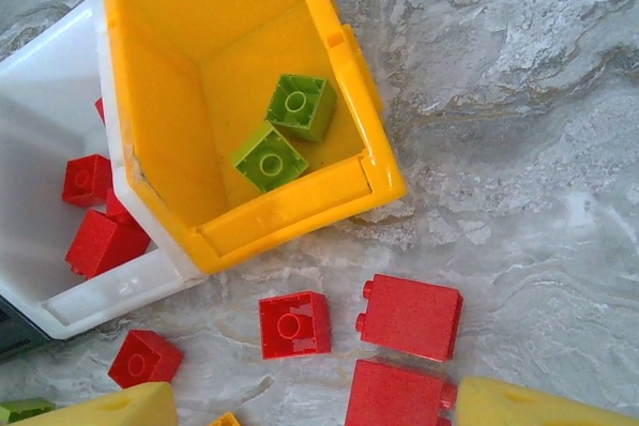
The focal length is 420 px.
1. In the picture, would the orange-yellow container at (201, 54) be moved right or left to get to the white container at (35, 118)?
(a) left
(b) right
(a)
2. In the photo, compared with the orange-yellow container at (201, 54), is the white container at (35, 118) down or up?
(a) down
(b) up
(a)
3. Would a 10 cm advance along the gripper axis leave the fingertips short of the level of the white container at (35, 118)?
(a) Yes
(b) No
(a)
